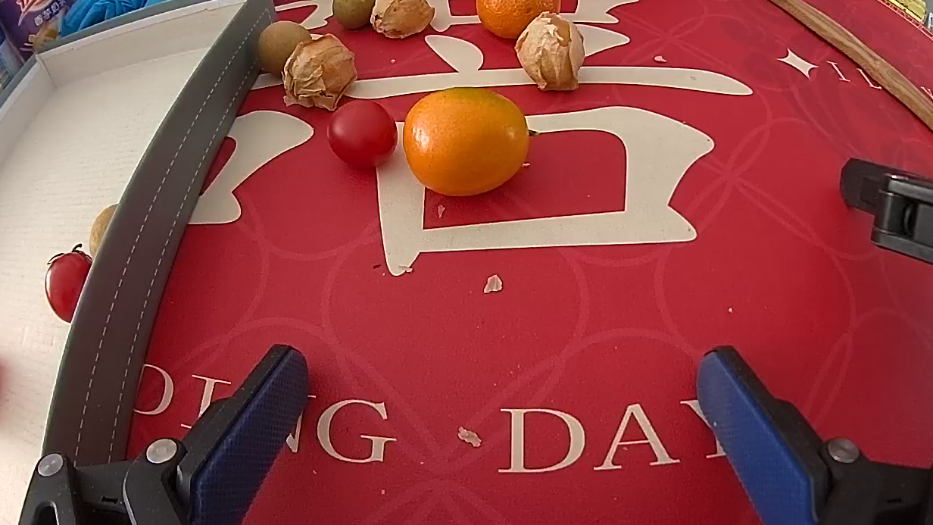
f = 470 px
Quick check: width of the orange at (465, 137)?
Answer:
Approx. 3.6 cm
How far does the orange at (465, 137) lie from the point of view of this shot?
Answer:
Approx. 12.7 cm
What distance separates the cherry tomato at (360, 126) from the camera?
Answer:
Approx. 14.4 cm
